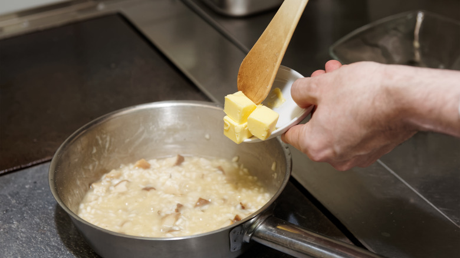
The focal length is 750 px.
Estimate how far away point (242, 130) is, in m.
0.659
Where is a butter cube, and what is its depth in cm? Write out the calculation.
Location: (262, 122)
Opposite edges: (256, 136), (268, 108)
Apparent size = √((268 − 256)² + (136 − 108)²) = 30 px
Actual size ≈ 2.7 cm
Distance = focal length × actual size / apparent size = 750 × 2.7 / 30 = 67.5 cm
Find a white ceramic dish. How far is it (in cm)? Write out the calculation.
Location: (287, 106)
Opposite edges: (278, 135), (292, 69)
Apparent size = √((292 − 278)² + (135 − 69)²) = 67 px
Actual size ≈ 6.3 cm
Distance = focal length × actual size / apparent size = 750 × 6.3 / 67 = 70.5 cm
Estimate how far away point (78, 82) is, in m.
0.973
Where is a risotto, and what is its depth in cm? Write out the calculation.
Location: (173, 197)
Opposite edges: (79, 204), (265, 190)
Apparent size = √((265 − 79)² + (204 − 190)²) = 187 px
Actual size ≈ 19.1 cm
Distance = focal length × actual size / apparent size = 750 × 19.1 / 187 = 76.6 cm
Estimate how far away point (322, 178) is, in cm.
78.6
